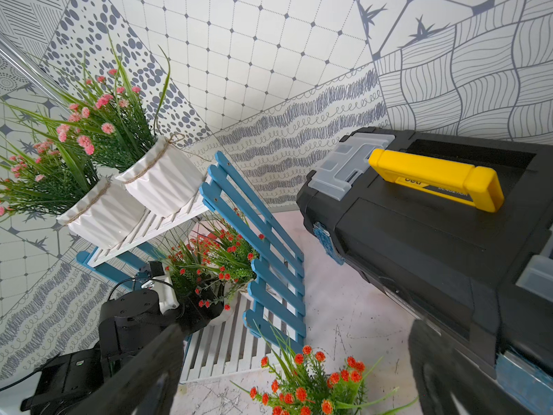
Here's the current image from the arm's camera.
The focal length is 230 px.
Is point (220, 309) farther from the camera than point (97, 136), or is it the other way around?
point (220, 309)
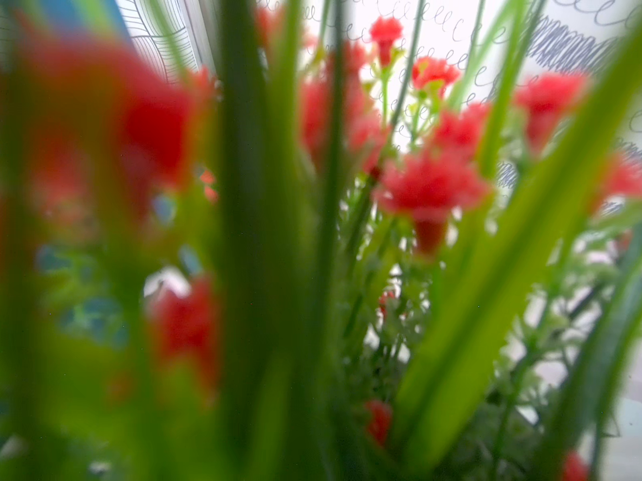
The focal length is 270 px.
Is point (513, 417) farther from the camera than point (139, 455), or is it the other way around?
point (513, 417)
